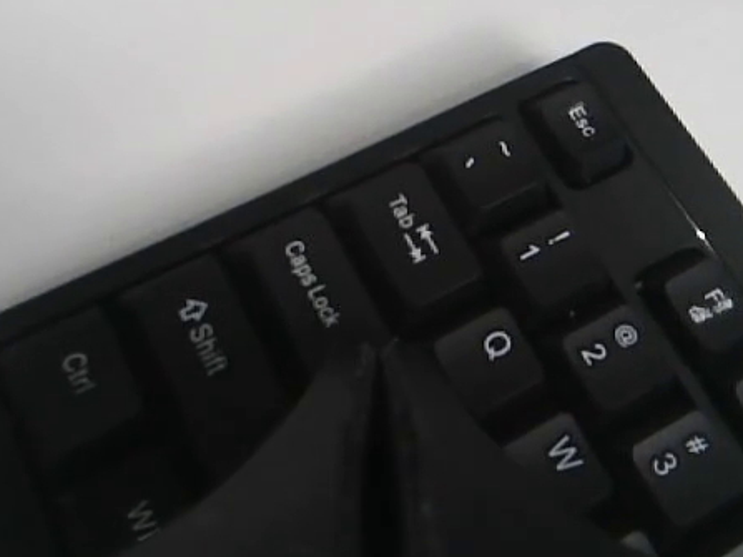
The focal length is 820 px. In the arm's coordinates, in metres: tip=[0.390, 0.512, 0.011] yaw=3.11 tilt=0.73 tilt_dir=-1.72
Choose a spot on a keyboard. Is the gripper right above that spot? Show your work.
Keyboard: at (546, 235)
Spot straight below the gripper: (358, 456)
Offset right in the image ≈ 0.029 m
Offset up in the image ≈ 0.035 m
Image right, in the arm's axes = (cos(yaw), sin(yaw)) = (cos(3.11), sin(3.11)) = (-1.000, 0.032)
Image up, in the arm's axes = (-sin(yaw), cos(yaw)) = (-0.032, -1.000)
Move = offset right × image right + offset up × image up = 0.029 × (-1.000, 0.032) + 0.035 × (-0.032, -1.000) = (-0.030, -0.034) m
Target = tip + move = (0.390, 0.512) + (-0.030, -0.034) = (0.360, 0.478) m
Length of the move = √((-0.030)² + (-0.034)²) = 0.045 m
Lined up (within 0.02 m)? 0.045 ≥ 0.02, so no
